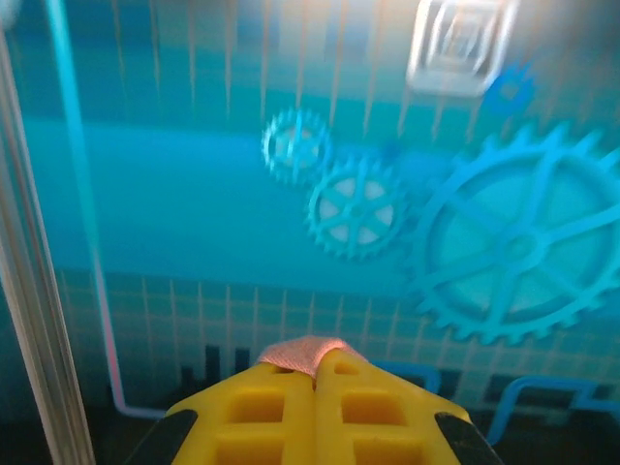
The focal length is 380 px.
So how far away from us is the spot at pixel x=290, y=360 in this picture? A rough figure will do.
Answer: That's 82 mm.
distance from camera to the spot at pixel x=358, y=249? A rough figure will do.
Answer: About 466 mm.
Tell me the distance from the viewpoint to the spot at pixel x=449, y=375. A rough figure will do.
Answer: Looks like 536 mm.
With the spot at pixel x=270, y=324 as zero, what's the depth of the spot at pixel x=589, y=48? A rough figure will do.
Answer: Close to -148 mm.
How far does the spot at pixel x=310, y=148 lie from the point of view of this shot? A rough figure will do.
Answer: It's 419 mm away.
